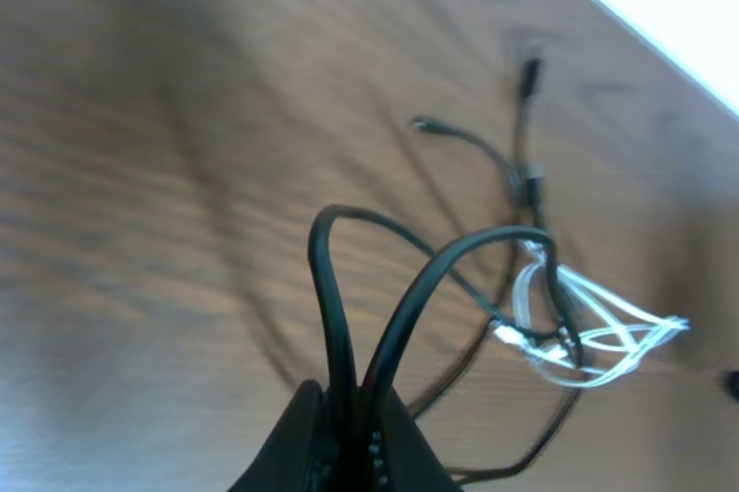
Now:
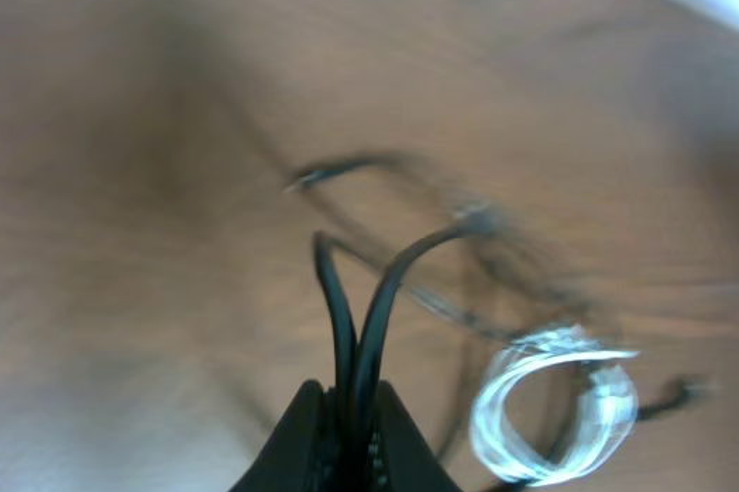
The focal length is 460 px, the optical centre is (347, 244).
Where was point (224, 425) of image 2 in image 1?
[272, 386]
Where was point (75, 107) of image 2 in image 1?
[185, 76]
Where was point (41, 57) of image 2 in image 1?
[162, 24]
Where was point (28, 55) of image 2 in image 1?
[152, 20]
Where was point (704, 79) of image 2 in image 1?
[697, 146]
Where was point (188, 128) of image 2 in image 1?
[277, 113]
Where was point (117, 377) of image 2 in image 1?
[189, 328]
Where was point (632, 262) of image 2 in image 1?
[617, 298]
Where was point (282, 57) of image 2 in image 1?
[363, 62]
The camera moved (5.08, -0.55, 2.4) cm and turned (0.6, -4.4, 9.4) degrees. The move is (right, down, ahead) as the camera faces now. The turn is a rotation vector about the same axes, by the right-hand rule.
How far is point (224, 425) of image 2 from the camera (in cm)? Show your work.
In image 1: (272, 386)
Lens distortion: small
Without the rotation = (272, 386) rotated by (-0.6, 4.4, -9.4) degrees = (332, 398)
Disparity in x = 332 - 224 = 108 px
Pixels from centre = 332 - 347 = -15 px
Depth = (focal length * move right - pixels from centre * move ahead) / disparity = (460 * 5.08 - (-15) * 2.4) / 108 = (2336.8 - (-36)) / 108 = 2372.8 / 108 = 22.0 cm
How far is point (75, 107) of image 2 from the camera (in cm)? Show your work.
In image 1: (185, 76)
Lens distortion: small
Without the rotation = (185, 76) rotated by (-0.6, 4.4, -9.4) degrees = (200, 111)
Disparity in x = 200 - 75 = 125 px
Pixels from centre = 200 - 347 = -147 px
Depth = (focal length * move right - pixels from centre * move ahead) / disparity = (460 * 5.08 - (-147) * 2.4) / 125 = (2336.8 - (-352.8)) / 125 = 2689.6 / 125 = 21.5 cm
